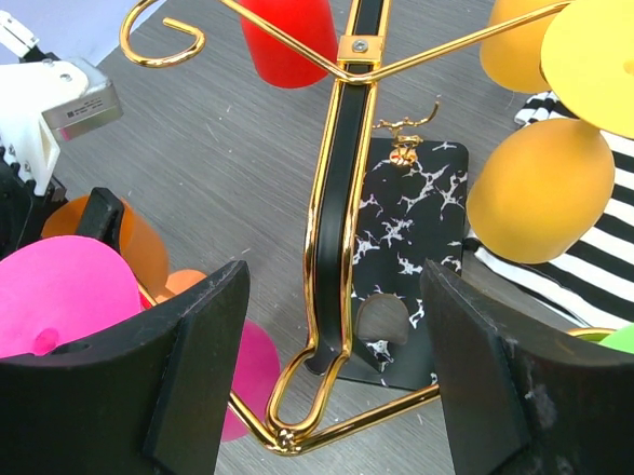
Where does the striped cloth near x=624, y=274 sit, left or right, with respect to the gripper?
Right
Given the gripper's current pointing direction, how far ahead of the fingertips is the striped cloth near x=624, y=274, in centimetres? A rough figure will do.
About 13 centimetres
